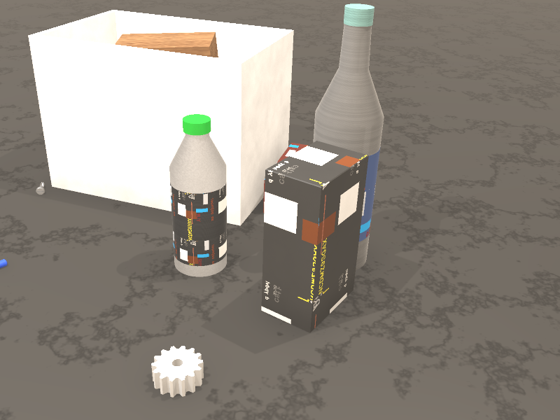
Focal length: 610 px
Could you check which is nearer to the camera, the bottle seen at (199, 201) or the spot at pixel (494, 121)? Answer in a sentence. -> In the comparison between the bottle seen at (199, 201) and the spot at pixel (494, 121), the closer to the camera is the bottle seen at (199, 201).
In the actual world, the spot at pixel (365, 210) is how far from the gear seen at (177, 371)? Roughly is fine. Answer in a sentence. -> The real-world distance between the spot at pixel (365, 210) and the gear seen at (177, 371) is approximately 284 millimeters.
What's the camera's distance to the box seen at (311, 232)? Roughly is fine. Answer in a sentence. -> The box seen at (311, 232) has a depth from the camera of 582 millimeters.
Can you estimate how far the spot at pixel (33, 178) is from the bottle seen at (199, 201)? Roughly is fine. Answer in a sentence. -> The distance from the bottle seen at (199, 201) to the spot at pixel (33, 178) is 385 millimeters.
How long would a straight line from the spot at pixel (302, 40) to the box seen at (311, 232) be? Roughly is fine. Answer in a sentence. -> distance from the spot at pixel (302, 40) to the box seen at (311, 232) is roughly 1296 millimeters
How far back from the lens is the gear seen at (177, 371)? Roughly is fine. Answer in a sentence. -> The photo places the gear seen at (177, 371) at a depth of 553 millimeters.
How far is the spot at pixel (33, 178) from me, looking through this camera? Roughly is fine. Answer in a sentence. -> The range from the camera to the spot at pixel (33, 178) is 927 millimeters.
